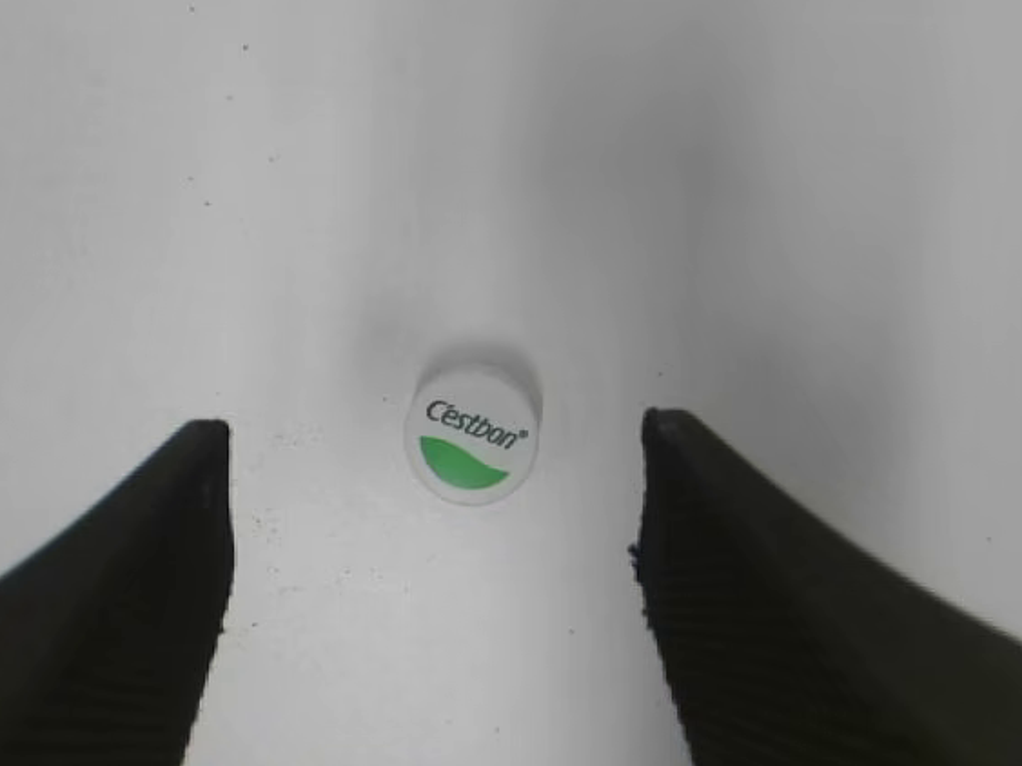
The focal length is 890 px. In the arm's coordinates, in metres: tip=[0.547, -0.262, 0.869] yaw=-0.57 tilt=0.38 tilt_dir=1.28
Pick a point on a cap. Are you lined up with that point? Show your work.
Cap: at (476, 432)
Spot straight below the gripper: (467, 395)
Gap right in the picture ≈ 0.001 m
Gap up in the picture ≈ -0.008 m
Picture right, in the arm's axes = (cos(yaw), sin(yaw)) = (cos(-0.57), sin(-0.57)) = (0.842, -0.540)
Picture up, in the arm's axes = (-sin(yaw), cos(yaw)) = (0.540, 0.842)
Move = gap right * picture right + gap up * picture up = 0.001 * (0.842, -0.540) + (-0.008) * (0.540, 0.842) = (-0.003, -0.007) m
Goal = tip + move = (0.547, -0.262) + (-0.003, -0.007) = (0.544, -0.269) m
Distance to move = sqrt((-0.003)^2 + (-0.007)^2) = 0.008 m
Lined up (within 0.02 m)? 0.008 < 0.02, so yes
